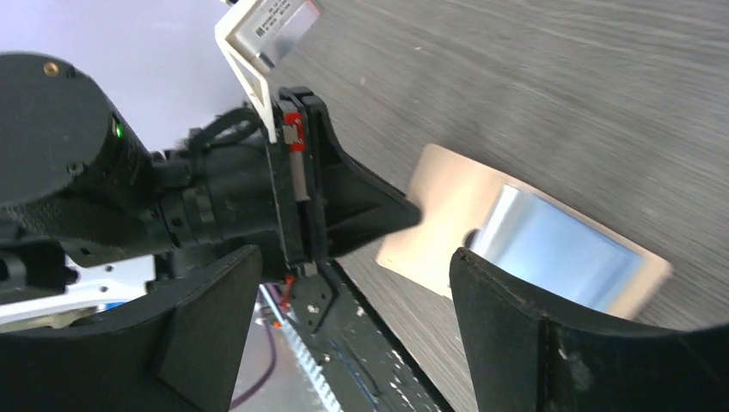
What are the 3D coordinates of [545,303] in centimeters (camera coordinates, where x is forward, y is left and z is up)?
(8.6, -4.3, -2.2)

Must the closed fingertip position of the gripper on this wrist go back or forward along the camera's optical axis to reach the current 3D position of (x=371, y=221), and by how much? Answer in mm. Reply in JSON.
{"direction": "forward", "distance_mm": 104}

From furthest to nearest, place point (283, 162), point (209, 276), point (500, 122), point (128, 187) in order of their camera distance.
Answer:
point (500, 122), point (283, 162), point (128, 187), point (209, 276)

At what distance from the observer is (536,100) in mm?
241

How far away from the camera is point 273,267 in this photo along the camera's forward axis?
421 millimetres

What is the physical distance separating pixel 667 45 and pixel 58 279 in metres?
0.343

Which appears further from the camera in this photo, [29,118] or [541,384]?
[29,118]

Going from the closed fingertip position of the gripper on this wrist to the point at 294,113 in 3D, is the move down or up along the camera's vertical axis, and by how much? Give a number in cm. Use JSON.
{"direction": "up", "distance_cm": 6.6}

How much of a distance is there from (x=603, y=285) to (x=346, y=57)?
12.09 inches

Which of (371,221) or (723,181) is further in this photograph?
(371,221)

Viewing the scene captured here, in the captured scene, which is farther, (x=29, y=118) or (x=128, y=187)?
(x=128, y=187)

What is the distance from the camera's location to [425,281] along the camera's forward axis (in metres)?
0.298

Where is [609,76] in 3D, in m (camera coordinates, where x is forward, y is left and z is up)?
(0.211, -0.143, 0.077)

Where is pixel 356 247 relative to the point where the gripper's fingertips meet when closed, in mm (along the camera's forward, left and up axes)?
(101, -1, -7)

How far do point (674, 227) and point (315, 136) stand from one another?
0.192 meters

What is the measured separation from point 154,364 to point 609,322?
0.091 meters

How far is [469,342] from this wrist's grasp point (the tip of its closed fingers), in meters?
0.054

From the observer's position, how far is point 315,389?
0.410 metres

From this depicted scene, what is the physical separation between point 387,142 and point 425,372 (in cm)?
20.1

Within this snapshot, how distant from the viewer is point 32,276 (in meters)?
0.179

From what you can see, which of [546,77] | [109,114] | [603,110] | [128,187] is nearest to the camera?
[109,114]

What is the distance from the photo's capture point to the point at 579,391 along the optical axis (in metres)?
0.063

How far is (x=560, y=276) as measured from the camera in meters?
0.224

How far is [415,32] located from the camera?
0.315m

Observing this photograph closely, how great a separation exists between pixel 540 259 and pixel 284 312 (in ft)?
1.039

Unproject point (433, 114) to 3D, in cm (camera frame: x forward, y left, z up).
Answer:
(30.1, -6.0, 7.8)

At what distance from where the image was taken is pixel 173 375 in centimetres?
8.1
